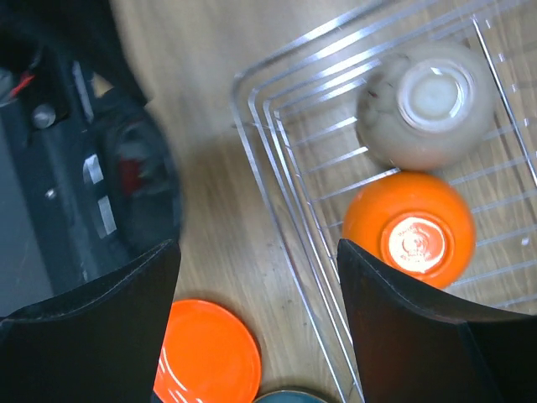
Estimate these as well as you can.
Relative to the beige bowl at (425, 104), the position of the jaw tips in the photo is lower.
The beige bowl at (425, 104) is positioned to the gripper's right.
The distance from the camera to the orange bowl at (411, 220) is 26 cm.
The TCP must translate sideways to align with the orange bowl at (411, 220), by 12 cm right.
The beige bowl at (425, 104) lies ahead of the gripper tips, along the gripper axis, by 13 cm.
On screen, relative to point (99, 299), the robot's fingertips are higher.
